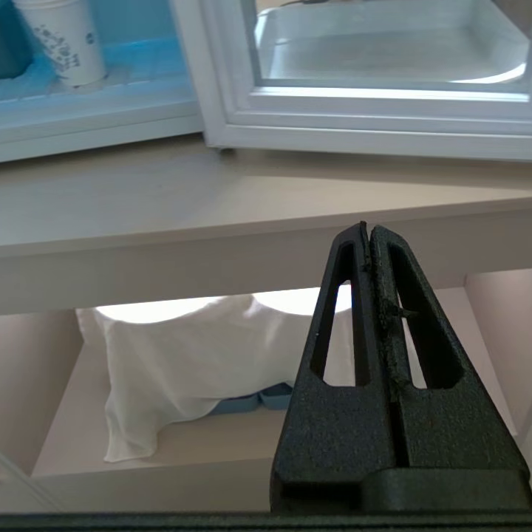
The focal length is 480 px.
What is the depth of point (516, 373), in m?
0.76
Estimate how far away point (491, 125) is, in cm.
43.0
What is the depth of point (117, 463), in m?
0.79
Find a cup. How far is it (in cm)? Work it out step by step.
Position in the image: (72, 28)
Opposite edges: (41, 45), (95, 29)
Apparent span = sqrt((95 - 41)^2 + (45 - 29)^2) = 56 px
True span: about 6.0 cm
Depth = focal length * true span / apparent span = 480 * 6.0 / 56 = 51.4 cm
